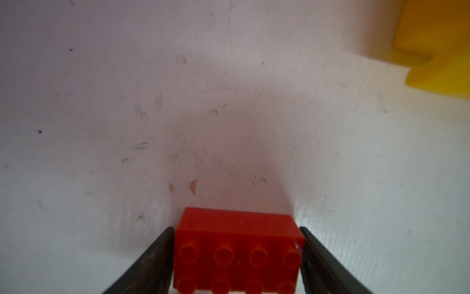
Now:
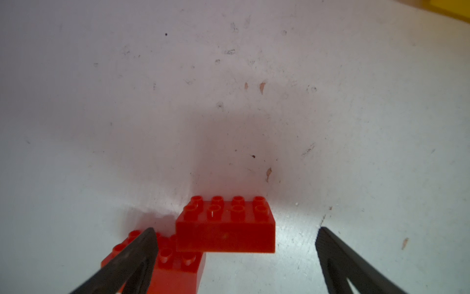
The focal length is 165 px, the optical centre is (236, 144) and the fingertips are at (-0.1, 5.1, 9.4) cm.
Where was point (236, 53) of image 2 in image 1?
[149, 147]
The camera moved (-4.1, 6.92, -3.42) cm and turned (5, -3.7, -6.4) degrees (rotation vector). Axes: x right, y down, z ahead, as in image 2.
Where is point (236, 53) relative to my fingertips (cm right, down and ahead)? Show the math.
In image 1: (149, 147)
Lens distortion: small
Corrected for the turn = (149, 147) rotated by (-5, 3.7, 6.4) degrees = (161, 152)
Shift in y = 152 - 53 = 99 px
Pixels from centre = 152 - 144 = 8 px
Depth = (focal length * move down - pixels from centre * move ahead) / shift = (165 * 6.92 - 8 * (-3.42)) / 99 = (1141.8 - (-27.36)) / 99 = 1169.16 / 99 = 11.8 cm
Right of the camera ~ 0.0 cm
Down from the camera ~ -6.1 cm
Offset = (right, down, depth) - fingertips = (0.0, -6.1, 11.8) - (-0.1, 5.1, 9.4) = (0.1, -11.2, 2.4) cm
Between the fingers? no
